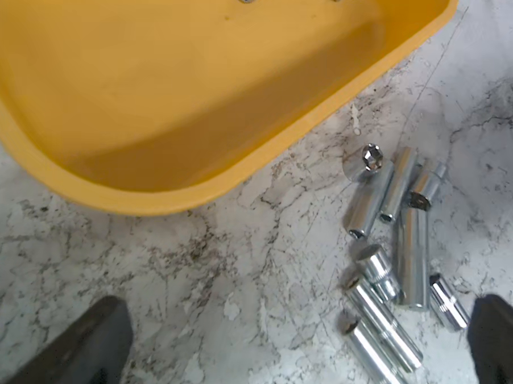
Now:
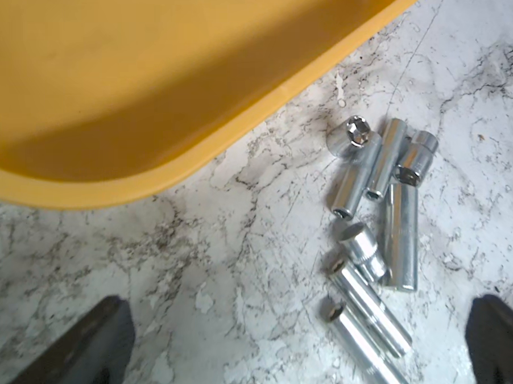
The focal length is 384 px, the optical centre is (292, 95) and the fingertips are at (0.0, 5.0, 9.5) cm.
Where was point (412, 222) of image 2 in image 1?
[422, 244]
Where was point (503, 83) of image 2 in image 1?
[510, 115]
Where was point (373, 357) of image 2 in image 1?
[385, 370]
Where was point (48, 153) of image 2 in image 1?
[103, 167]
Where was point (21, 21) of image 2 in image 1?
[80, 56]
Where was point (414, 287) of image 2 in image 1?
[425, 307]
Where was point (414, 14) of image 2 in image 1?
[424, 50]
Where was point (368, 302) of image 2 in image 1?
[381, 318]
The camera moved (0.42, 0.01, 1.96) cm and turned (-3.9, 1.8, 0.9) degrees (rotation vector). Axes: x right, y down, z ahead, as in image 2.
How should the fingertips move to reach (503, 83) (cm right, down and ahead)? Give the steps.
In image 1: (510, 115)
Lens distortion: small
Without the rotation = (510, 115) rotated by (3.9, -1.8, -0.9) degrees = (494, 85)
Disparity in x = 494 - 503 = -9 px, too small to triangulate
Depth by eye ≈ 28.0 cm
Right of the camera = (x - centre x) * depth / focal length = (503 - 292) * 28.0 / 384 = 15.4 cm
Down from the camera = (y - centre y) * depth / focal length = (83 - 95) * 28.0 / 384 = -0.9 cm
From the fingertips = (right, down, depth) - fingertips = (15.4, -0.9, 28.0) - (0.0, 5.0, 9.5) = (15.4, -5.9, 18.5) cm
Between the fingers? no
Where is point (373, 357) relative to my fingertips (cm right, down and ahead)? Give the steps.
In image 1: (385, 370)
Lens distortion: small
Without the rotation = (385, 370) rotated by (3.9, -1.8, -0.9) degrees = (372, 329)
Disparity in y = 329 - 357 = -28 px
Pixels from centre = 329 - 95 = 234 px
Depth = (focal length * move down - pixels from centre * move ahead) / disparity = (384 * 0.01 - 234 * 1.96) / (-28) = (3.84 - 458.64) / (-28) = -454.8 / (-28) = 16.2 cm
Right of the camera ≈ 3.4 cm
Down from the camera ≈ 10.4 cm
From the fingertips = (right, down, depth) - fingertips = (3.4, 10.4, 16.2) - (0.0, 5.0, 9.5) = (3.4, 5.4, 6.7) cm
Between the fingers? no
